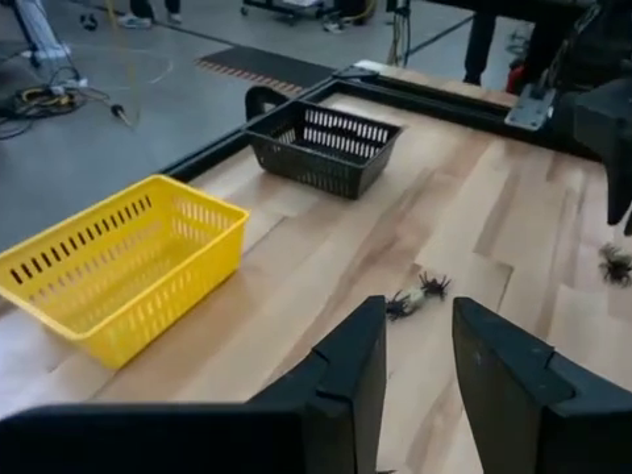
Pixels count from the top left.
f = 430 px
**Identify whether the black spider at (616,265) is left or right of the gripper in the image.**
right

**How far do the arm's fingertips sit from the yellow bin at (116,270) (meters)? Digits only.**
0.344

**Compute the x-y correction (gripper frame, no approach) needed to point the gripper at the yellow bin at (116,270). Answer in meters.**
0.237 left, 0.091 down

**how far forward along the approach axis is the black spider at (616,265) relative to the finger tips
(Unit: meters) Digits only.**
0.293

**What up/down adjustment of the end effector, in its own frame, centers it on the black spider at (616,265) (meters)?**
0.112 down

